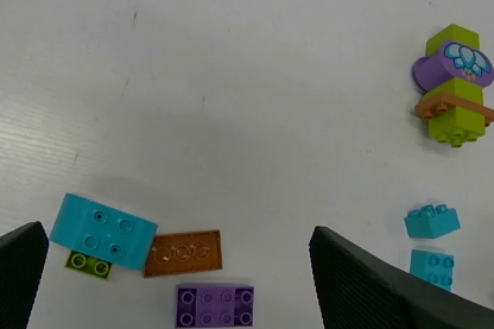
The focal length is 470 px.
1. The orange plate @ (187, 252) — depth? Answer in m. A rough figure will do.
About 0.37 m.
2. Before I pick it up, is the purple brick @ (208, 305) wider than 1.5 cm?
Yes.
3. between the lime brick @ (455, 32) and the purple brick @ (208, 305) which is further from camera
The lime brick.
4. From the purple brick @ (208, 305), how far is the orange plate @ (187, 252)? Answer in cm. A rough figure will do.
About 4 cm.
